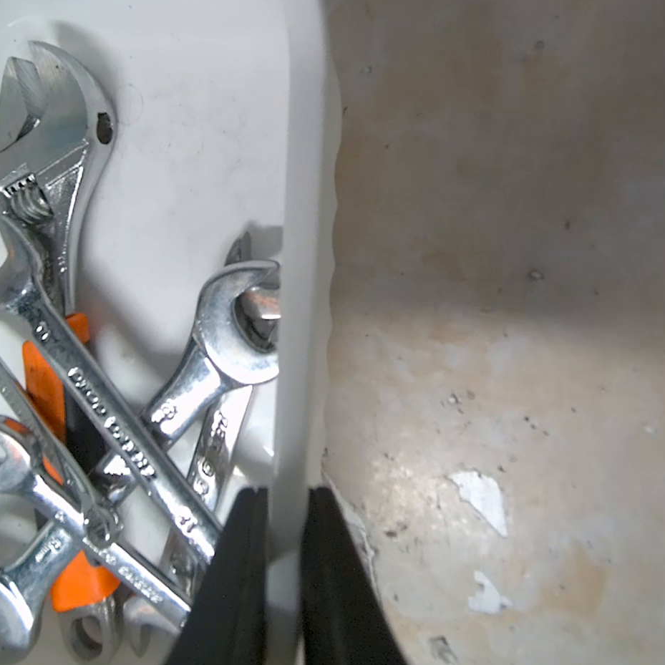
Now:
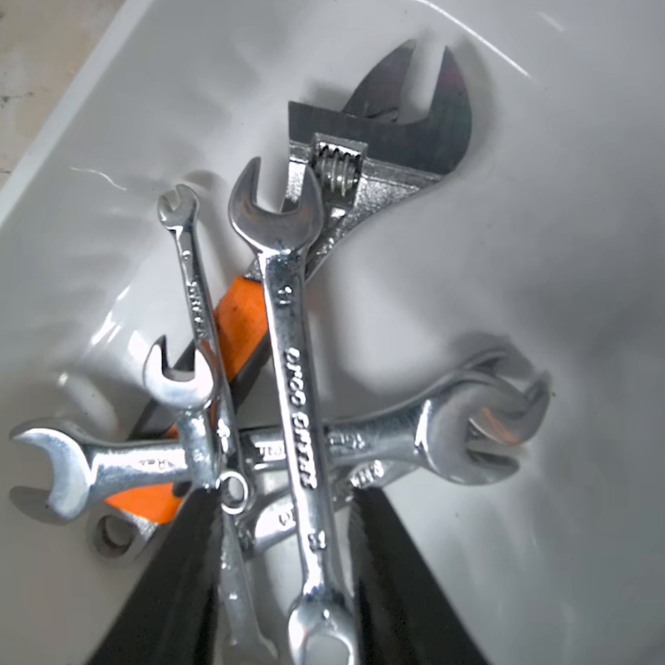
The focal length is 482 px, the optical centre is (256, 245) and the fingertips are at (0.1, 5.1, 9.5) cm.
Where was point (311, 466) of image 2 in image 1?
[143, 458]
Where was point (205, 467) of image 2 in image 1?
[75, 522]
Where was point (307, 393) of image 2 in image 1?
[107, 397]
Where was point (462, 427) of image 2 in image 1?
[241, 327]
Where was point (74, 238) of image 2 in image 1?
out of view
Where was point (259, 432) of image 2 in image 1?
[101, 459]
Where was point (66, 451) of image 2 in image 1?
out of view
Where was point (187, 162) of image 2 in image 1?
out of view
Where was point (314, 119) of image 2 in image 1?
out of view
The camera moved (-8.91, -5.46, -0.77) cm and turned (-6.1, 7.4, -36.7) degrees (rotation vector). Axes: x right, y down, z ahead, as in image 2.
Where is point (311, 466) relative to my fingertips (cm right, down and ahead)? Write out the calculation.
Match in image 1: (143, 458)
Lens distortion: small
Without the rotation = (143, 458) rotated by (6.1, -7.4, 36.7) degrees = (-10, 282)
Shift in x = -10 - 311 = -321 px
Pixels from centre = -10 - 256 = -266 px
Depth = (focal length * move right - pixels from centre * move ahead) / shift = (482 * (-8.91) - (-266) * (-0.77)) / (-321) = (-4294.62 - 204.82) / (-321) = -4499.44 / (-321) = 14.0 cm
Right of the camera: about 1.6 cm
Down from the camera: about 6.0 cm
From the fingertips = (right, down, depth) - fingertips = (1.6, 6.0, 14.0) - (0.1, 5.1, 9.5) = (1.5, 0.9, 4.5) cm
Is that point where the fingertips would close? no
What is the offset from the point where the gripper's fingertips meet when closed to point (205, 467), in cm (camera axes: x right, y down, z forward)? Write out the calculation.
Match in image 1: (75, 522)
Lens distortion: small
Without the rotation = (75, 522) rotated by (6.1, -7.4, 36.7) degrees = (-110, 294)
Shift in x = -110 - 205 = -315 px
Pixels from centre = -110 - 256 = -366 px
Depth = (focal length * move right - pixels from centre * move ahead) / shift = (482 * (-8.91) - (-366) * (-0.77)) / (-315) = (-4294.62 - 281.82) / (-315) = -4576.44 / (-315) = 14.5 cm
Right of the camera: about -1.5 cm
Down from the camera: about 6.2 cm
From the fingertips = (right, down, depth) - fingertips = (-1.5, 6.2, 14.5) - (0.1, 5.1, 9.5) = (-1.6, 1.1, 5.0) cm
Is that point where the fingertips would close? no
